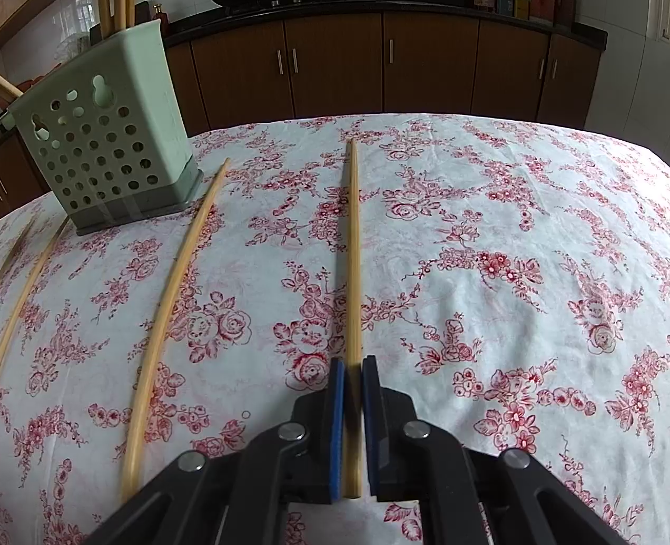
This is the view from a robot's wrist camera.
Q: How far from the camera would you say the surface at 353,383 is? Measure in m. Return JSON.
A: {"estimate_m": 0.121}
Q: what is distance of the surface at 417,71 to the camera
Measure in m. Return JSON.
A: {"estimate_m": 1.148}
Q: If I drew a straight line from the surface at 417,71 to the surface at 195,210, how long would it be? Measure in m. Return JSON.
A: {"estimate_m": 1.305}
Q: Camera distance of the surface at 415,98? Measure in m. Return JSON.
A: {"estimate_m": 1.240}
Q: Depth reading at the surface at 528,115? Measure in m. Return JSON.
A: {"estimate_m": 1.267}
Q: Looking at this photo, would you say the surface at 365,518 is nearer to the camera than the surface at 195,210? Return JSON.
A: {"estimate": true}
